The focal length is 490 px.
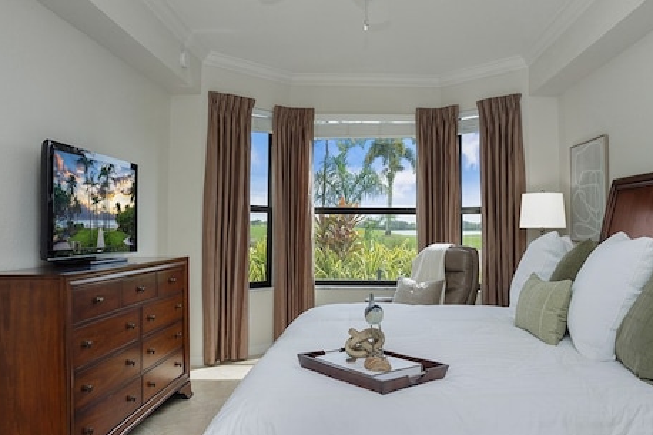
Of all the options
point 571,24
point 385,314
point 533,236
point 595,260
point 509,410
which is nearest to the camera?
point 509,410

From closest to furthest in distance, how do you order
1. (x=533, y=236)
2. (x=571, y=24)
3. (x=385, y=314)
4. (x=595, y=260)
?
1. (x=595, y=260)
2. (x=385, y=314)
3. (x=571, y=24)
4. (x=533, y=236)

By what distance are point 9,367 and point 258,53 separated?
303 centimetres

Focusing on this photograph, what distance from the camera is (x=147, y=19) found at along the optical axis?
3.34 metres

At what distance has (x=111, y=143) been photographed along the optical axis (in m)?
3.53

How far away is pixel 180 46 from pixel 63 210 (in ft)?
6.06

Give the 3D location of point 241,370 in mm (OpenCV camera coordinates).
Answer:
(-695, 1271, 4177)

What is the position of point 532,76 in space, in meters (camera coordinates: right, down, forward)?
(1.78, -1.21, 4.12)

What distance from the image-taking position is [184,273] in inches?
137

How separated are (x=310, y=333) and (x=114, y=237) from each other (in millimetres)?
1547

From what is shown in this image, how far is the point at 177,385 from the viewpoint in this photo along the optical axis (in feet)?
11.1

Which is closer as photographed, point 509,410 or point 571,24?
point 509,410

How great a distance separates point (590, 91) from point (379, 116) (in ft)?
6.30

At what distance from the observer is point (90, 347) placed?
236 cm

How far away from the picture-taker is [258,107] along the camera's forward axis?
15.5 feet

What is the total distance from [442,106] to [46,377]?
3930 mm

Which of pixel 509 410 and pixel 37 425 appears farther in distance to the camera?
pixel 37 425

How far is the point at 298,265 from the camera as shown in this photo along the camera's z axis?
469 cm

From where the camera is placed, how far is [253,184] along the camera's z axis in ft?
15.9

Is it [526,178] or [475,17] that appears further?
[526,178]

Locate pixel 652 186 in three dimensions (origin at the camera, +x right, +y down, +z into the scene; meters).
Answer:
(1.79, -0.17, 2.56)

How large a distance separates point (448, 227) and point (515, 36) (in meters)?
1.75

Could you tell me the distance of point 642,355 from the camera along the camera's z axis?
149 cm
